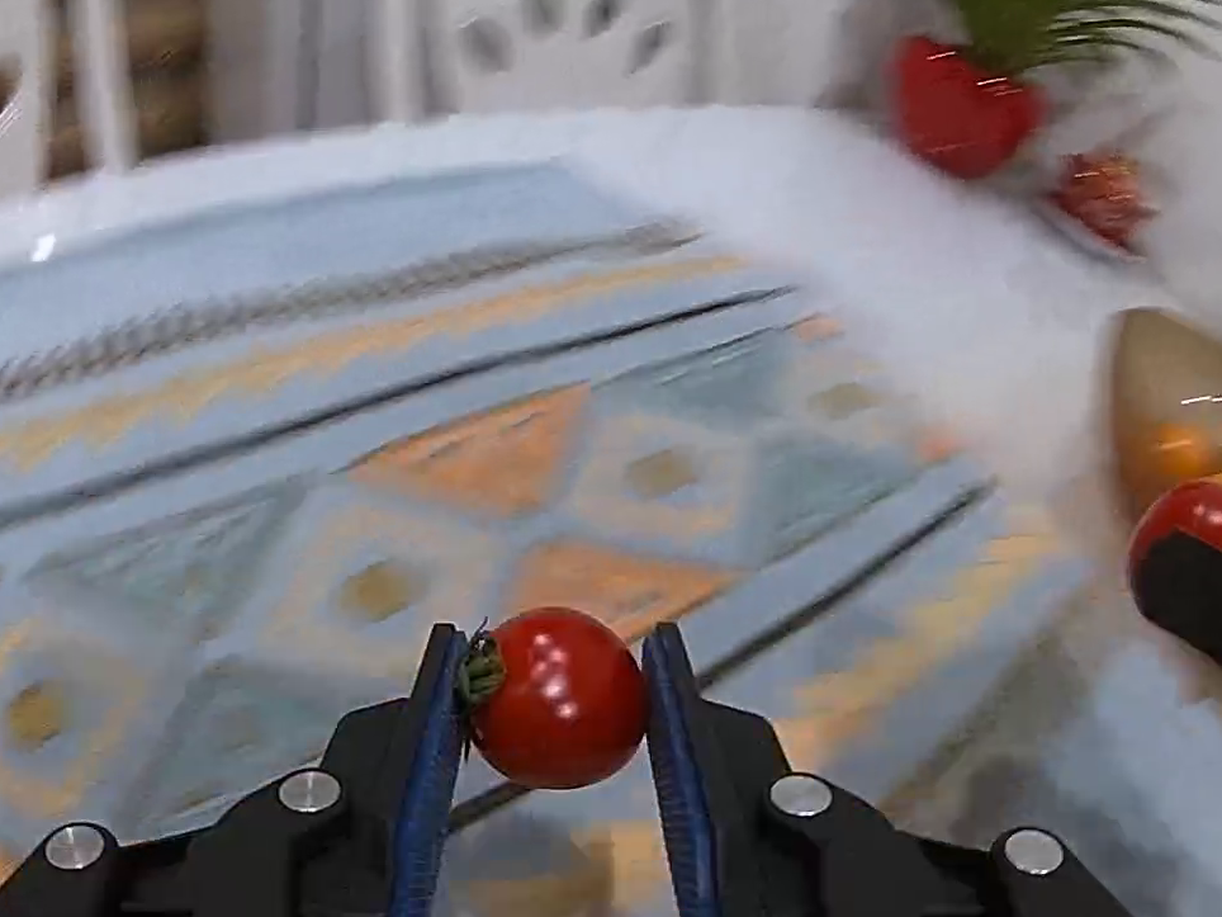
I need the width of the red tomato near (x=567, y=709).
Approx. 25 mm
